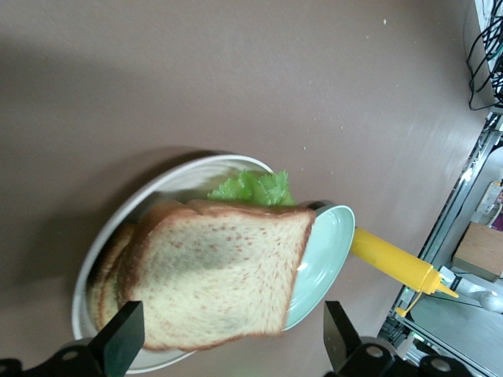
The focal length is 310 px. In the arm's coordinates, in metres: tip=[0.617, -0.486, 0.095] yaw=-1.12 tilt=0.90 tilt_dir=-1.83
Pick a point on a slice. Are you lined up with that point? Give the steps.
Slice: pixel (210, 266)
Where the gripper would land if lowered vertically: (179, 253)
Gap right in the picture ≈ 0.017 m
Gap up in the picture ≈ -0.022 m
Picture right, in the arm's axes = (cos(yaw), sin(yaw)) = (cos(-1.12), sin(-1.12)) = (0.436, -0.900)
Picture up, in the arm's axes = (-sin(yaw), cos(yaw)) = (0.900, 0.436)
Move = gap right · picture right + gap up · picture up = 0.017 · (0.436, -0.900) + (-0.022) · (0.900, 0.436) = (-0.012, -0.025) m
Target = tip + move = (0.617, -0.486) + (-0.012, -0.025) = (0.605, -0.511) m
Distance to move = √((-0.012)² + (-0.025)²) = 0.028 m
Lined up (within 0.02 m)? 0.028 ≥ 0.02, so no
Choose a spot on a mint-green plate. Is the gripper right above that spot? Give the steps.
Mint-green plate: pixel (331, 239)
Where the gripper would land if lowered vertically: (179, 253)
Gap right in the picture ≈ 0.259 m
Gap up in the picture ≈ -0.190 m, after correcting for the viewing angle (in raw pixels, the point is above the landing spot)
Picture right, in the arm's axes = (cos(yaw), sin(yaw)) = (cos(-1.12), sin(-1.12)) = (0.436, -0.900)
Picture up, in the arm's axes = (-sin(yaw), cos(yaw)) = (0.900, 0.436)
Move = gap right · picture right + gap up · picture up = 0.259 · (0.436, -0.900) + (-0.190) · (0.900, 0.436) = (-0.058, -0.316) m
Target = tip + move = (0.617, -0.486) + (-0.058, -0.316) = (0.559, -0.802) m
Distance to move = √((-0.058)² + (-0.316)²) = 0.321 m
Lined up (within 0.02 m)? 0.321 ≥ 0.02, so no
